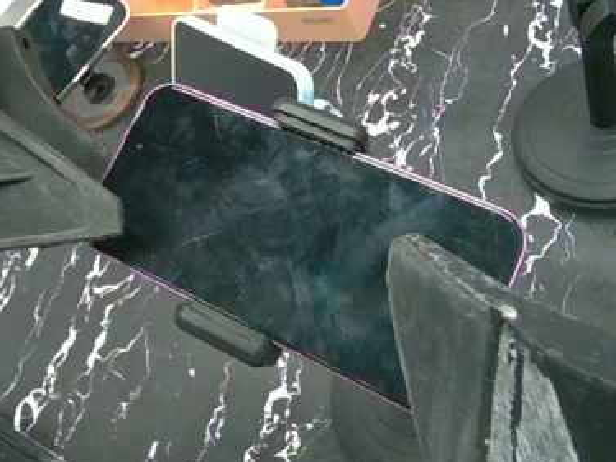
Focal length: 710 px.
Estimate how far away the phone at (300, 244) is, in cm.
23.9
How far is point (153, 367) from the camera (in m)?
0.532
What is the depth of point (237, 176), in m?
0.255
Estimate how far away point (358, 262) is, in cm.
23.3
